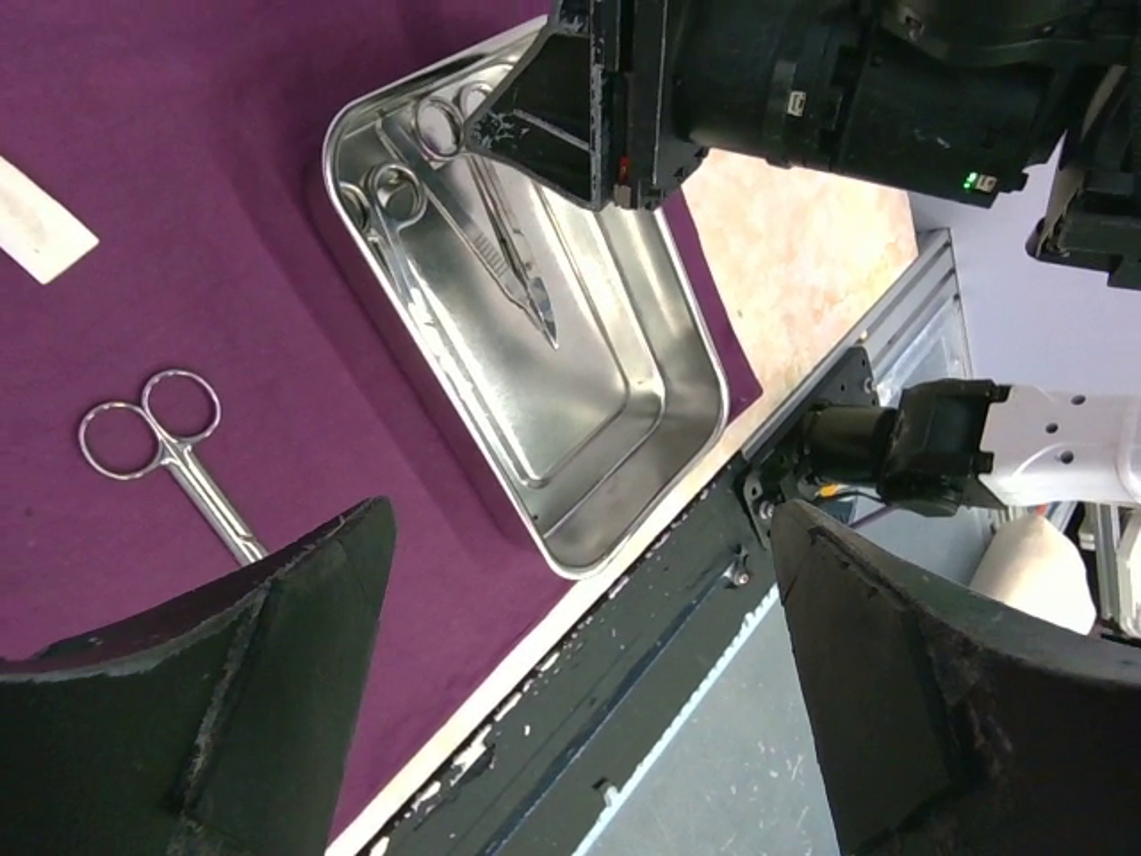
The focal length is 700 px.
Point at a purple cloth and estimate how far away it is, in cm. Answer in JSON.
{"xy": [168, 116], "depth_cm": 25.3}
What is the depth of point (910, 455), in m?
0.457
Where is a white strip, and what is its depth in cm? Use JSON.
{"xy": [45, 239], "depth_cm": 23.3}
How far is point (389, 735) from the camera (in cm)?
33.5
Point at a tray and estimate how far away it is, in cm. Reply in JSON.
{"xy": [553, 343], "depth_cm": 38.2}
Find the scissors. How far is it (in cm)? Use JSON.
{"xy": [175, 455], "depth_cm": 26.4}
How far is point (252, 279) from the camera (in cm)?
27.7
